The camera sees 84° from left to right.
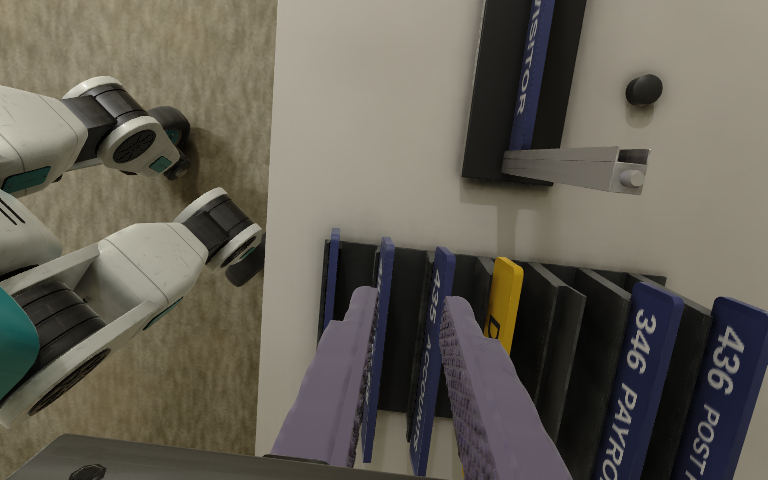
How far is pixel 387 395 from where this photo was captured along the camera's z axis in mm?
483

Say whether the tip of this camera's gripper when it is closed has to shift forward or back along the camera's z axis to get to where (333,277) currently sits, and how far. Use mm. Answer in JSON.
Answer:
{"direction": "forward", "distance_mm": 200}

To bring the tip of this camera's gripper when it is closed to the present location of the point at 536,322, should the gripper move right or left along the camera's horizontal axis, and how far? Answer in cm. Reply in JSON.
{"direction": "right", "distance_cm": 12.9}

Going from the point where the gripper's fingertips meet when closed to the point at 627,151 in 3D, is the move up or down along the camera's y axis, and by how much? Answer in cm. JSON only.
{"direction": "up", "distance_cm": 7.9}

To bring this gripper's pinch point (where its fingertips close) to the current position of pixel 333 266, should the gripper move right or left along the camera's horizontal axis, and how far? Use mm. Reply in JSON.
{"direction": "left", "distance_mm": 59}

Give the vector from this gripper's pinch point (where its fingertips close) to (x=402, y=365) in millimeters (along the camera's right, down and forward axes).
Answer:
(9, 103, 270)

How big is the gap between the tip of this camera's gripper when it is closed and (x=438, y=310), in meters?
0.17

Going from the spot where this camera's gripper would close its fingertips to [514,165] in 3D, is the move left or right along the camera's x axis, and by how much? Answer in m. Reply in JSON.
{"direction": "right", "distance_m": 0.101}

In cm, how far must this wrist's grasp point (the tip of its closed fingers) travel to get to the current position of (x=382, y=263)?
18.9

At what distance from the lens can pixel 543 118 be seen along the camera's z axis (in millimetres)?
405

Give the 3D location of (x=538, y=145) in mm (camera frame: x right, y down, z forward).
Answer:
(148, -90, 410)

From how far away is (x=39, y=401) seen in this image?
0.45m

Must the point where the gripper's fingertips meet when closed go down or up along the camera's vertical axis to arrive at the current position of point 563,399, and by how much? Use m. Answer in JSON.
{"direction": "down", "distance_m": 0.098}

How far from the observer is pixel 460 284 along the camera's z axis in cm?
45.4

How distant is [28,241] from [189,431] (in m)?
1.11

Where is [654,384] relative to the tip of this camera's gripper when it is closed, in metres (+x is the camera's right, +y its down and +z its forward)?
(0.187, 0.070, 0.111)

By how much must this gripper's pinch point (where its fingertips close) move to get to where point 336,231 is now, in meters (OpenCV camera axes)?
(-0.058, -0.044, 0.209)

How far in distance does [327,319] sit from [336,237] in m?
0.08

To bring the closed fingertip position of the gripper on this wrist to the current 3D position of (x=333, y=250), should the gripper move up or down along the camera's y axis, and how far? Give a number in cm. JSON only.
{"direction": "up", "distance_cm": 2.6}
